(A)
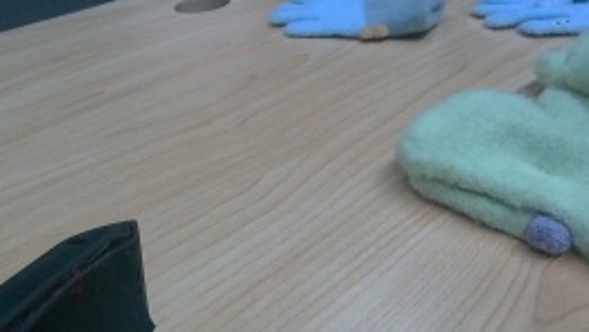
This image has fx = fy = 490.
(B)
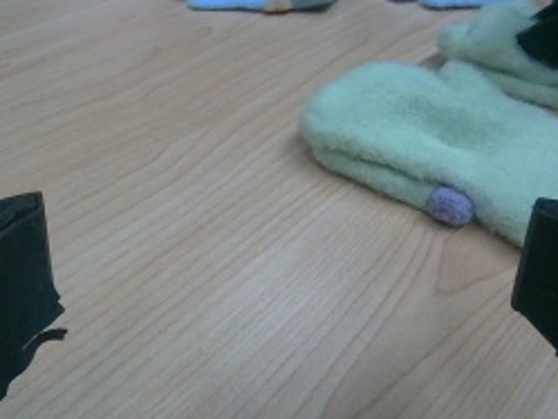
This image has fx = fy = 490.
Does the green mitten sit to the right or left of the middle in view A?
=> Right
